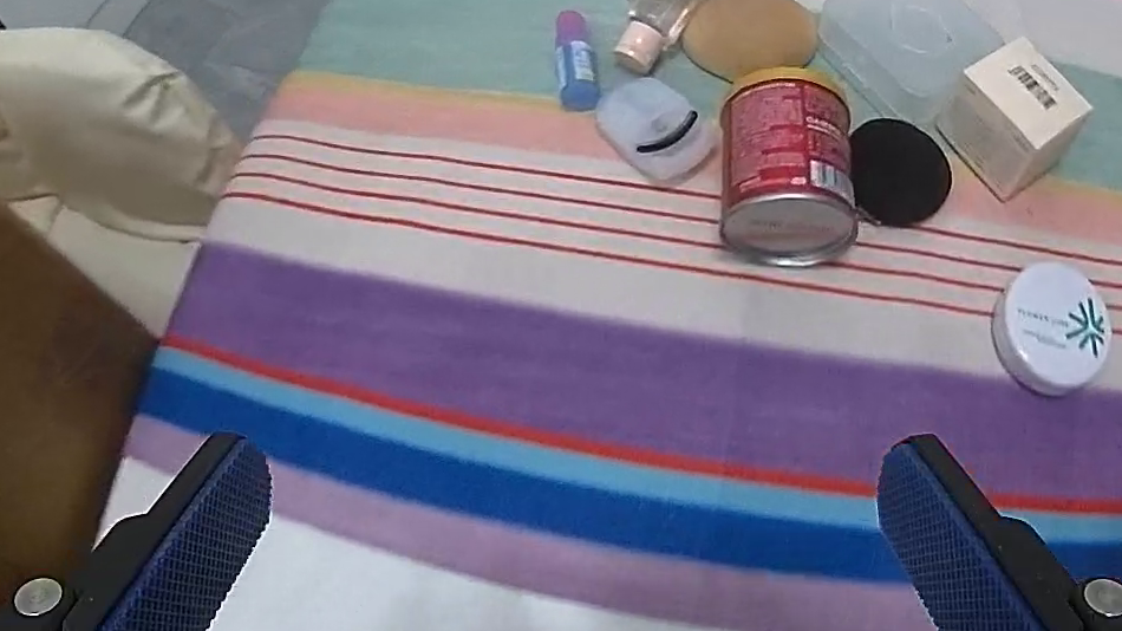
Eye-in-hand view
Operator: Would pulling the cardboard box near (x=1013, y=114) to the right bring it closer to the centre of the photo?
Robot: no
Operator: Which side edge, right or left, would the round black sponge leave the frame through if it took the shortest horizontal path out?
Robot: right
